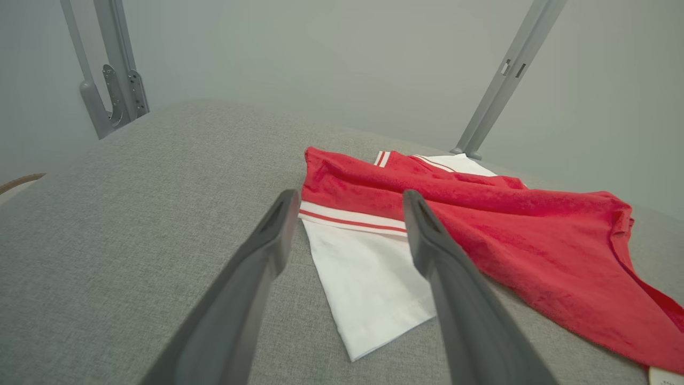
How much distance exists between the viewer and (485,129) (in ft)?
2.206

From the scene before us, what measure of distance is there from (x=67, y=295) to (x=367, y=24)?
1.999 feet

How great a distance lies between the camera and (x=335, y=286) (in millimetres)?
205

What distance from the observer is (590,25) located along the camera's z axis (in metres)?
0.484

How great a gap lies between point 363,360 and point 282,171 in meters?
0.201

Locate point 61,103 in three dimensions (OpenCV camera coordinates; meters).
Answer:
(-0.584, -0.167, 0.506)

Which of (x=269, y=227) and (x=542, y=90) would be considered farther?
(x=542, y=90)

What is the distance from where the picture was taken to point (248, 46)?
23.31 inches

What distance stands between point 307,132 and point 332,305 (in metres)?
0.256

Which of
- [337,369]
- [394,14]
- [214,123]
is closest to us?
[337,369]

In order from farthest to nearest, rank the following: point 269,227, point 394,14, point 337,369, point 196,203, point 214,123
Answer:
point 394,14 → point 214,123 → point 196,203 → point 337,369 → point 269,227

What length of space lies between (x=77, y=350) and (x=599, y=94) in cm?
92.3

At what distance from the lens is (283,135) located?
1.193ft

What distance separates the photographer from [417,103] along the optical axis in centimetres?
64.4

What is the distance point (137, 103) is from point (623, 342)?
101.4 cm

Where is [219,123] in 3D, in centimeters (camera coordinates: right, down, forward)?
(-16.8, -8.3, 35.6)

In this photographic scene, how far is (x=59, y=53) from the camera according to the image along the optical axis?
47.7 cm

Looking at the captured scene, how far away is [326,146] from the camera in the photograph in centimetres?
35.9

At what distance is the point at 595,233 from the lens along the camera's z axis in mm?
276

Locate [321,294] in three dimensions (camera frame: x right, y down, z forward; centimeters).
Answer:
(-1.5, 8.5, 19.9)

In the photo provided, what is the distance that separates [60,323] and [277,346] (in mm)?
137

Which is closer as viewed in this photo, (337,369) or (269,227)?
(269,227)
